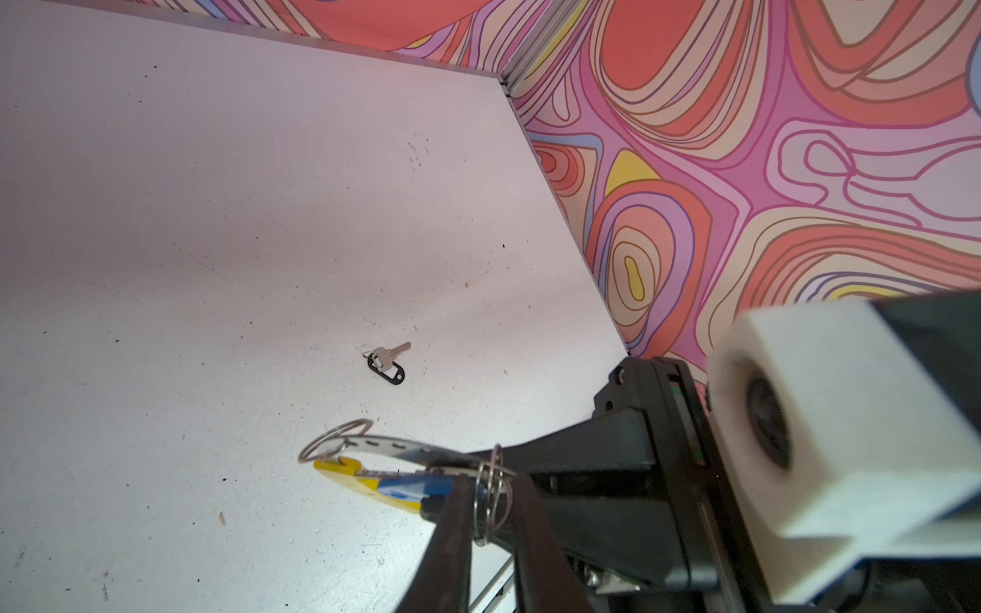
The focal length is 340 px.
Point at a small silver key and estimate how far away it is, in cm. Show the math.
Location: (383, 356)
Edge pixels: (374, 362), (410, 347)
Size in the image = √((410 − 374)² + (362 − 347)²) = 39 px
True size ≈ 4.7 cm
Depth = focal length × true size / size in the image = 340 × 4.7 / 39 = 41.0 cm
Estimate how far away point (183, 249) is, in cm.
33.5
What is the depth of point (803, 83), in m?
0.490
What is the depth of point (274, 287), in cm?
37.0
